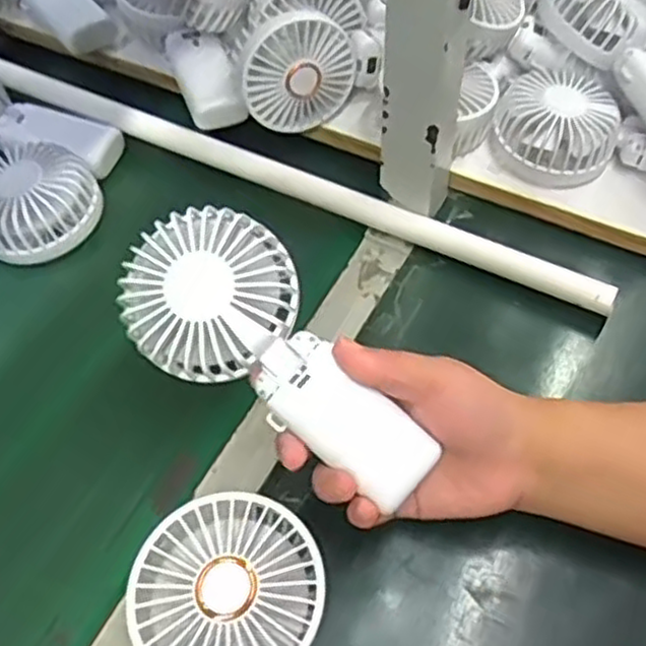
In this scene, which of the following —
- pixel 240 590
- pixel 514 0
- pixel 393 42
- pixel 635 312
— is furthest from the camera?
pixel 514 0

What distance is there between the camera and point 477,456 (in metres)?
0.37

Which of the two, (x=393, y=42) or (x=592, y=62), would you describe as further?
(x=592, y=62)

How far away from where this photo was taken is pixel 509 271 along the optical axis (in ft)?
1.60

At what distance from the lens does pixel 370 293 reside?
0.50 metres

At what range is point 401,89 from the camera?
43.7cm

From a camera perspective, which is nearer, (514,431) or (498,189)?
(514,431)

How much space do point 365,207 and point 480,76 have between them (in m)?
0.14

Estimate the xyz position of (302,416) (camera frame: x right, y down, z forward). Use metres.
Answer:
(-0.009, 0.045, 0.365)

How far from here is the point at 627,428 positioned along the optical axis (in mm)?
364

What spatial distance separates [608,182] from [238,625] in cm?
37.9

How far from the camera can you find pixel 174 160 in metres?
0.57

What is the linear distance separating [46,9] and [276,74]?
23.3 centimetres

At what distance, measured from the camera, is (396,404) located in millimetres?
367

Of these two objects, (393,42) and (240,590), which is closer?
(240,590)

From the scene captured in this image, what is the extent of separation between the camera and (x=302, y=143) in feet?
1.87

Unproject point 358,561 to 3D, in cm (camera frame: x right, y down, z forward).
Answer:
(1.9, 12.4, 39.8)

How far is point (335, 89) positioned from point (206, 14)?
109 mm

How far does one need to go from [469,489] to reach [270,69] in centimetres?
31.2

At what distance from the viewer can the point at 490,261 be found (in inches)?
19.32

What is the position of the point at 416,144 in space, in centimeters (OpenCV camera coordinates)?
(6.1, -11.4, 46.2)

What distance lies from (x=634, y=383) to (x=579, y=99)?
20.1cm

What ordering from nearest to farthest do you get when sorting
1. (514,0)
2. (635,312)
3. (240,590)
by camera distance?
1. (240,590)
2. (635,312)
3. (514,0)
